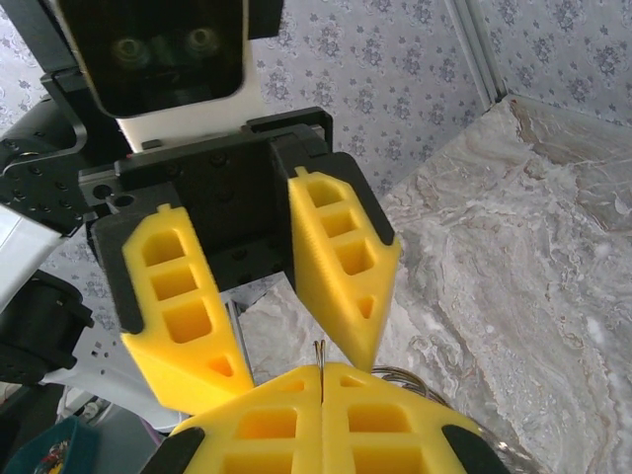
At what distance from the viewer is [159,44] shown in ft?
0.33

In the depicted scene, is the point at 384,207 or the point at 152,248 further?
the point at 384,207

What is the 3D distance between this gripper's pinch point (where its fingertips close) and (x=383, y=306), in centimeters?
2.9

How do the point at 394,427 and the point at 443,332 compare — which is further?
the point at 443,332

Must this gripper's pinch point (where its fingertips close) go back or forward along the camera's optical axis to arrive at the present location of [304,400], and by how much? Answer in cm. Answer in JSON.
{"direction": "back", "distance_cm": 2.0}

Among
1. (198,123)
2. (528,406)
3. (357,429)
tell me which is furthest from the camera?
(528,406)

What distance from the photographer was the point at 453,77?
0.78 m

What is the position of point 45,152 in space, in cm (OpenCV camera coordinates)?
(-14.0, -4.4, 19.7)

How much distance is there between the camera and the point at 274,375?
0.67 metres

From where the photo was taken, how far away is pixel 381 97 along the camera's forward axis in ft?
2.46

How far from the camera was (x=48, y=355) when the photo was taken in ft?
1.21

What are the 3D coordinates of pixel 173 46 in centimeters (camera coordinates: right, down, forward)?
(-3.9, -5.1, 10.3)

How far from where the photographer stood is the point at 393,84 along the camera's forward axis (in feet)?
2.43

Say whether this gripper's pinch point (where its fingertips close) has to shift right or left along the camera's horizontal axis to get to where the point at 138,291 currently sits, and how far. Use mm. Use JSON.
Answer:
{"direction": "left", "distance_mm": 48}

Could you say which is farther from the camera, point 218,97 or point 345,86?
point 345,86

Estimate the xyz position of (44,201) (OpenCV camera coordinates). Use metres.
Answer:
(-0.154, -0.020, 0.215)

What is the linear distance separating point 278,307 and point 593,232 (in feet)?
1.76

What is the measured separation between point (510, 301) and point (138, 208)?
20.20 inches

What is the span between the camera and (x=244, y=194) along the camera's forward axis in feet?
0.48

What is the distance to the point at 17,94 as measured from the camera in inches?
22.36

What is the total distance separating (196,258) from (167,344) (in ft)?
0.08

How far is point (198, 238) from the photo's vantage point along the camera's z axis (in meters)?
0.15

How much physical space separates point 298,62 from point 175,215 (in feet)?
2.05

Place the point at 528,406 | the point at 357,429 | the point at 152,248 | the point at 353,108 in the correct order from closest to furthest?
the point at 357,429 → the point at 152,248 → the point at 528,406 → the point at 353,108

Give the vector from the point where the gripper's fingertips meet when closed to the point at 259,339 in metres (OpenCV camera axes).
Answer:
(-0.114, 0.162, 0.653)

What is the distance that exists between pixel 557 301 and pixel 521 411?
0.14m

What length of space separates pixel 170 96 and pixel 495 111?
0.78 m
